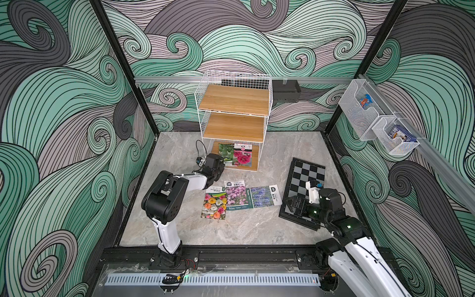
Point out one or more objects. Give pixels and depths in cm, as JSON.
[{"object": "pink flower seed packet", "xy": [238, 197], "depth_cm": 92.8}, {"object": "mixed colour flower seed packet", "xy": [214, 207], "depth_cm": 89.6}, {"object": "blue card box in bin", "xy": [397, 131], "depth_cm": 68.2}, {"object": "black base rail", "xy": [286, 257], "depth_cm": 76.9}, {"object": "white wire shelf rack", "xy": [234, 108], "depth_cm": 75.0}, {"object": "blue red item in bin", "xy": [364, 102], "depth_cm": 85.0}]
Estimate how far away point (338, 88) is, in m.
1.03
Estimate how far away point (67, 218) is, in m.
0.61
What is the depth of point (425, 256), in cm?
64.0
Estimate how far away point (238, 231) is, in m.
0.82
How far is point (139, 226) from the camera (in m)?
0.85
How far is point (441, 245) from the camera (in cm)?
59.0
